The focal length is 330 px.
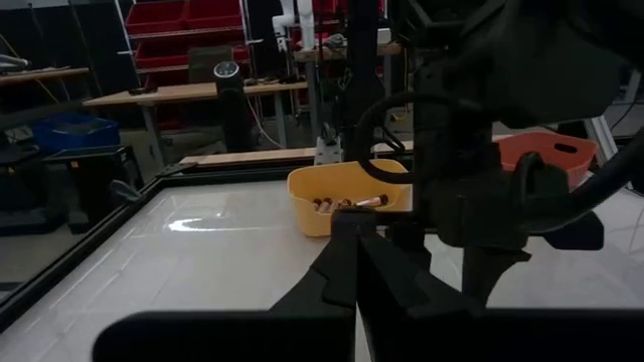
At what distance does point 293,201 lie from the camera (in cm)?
39.6

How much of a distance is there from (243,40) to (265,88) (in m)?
1.075

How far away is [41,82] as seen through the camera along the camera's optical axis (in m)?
3.249

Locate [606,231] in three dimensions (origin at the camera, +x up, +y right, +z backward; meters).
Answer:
(-0.054, 0.319, -0.364)

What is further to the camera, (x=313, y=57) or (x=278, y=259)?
(x=313, y=57)

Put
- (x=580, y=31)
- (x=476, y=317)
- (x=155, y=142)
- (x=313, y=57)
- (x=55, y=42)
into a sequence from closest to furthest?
(x=476, y=317), (x=580, y=31), (x=313, y=57), (x=155, y=142), (x=55, y=42)

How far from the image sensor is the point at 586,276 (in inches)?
12.06

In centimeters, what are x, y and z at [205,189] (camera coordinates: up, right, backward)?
(-1.0, -21.0, -57.6)

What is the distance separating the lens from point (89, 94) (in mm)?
3621

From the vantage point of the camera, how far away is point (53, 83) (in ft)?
10.942

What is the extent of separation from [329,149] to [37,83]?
13.034 feet

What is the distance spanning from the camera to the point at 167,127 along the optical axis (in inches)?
131.97

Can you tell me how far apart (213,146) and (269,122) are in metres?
0.627

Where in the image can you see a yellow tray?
(346, 201)

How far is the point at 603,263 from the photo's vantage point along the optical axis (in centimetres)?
31.8

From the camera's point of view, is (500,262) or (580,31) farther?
(500,262)

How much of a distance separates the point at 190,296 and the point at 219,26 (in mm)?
3593

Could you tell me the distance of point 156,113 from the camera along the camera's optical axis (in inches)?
123.33
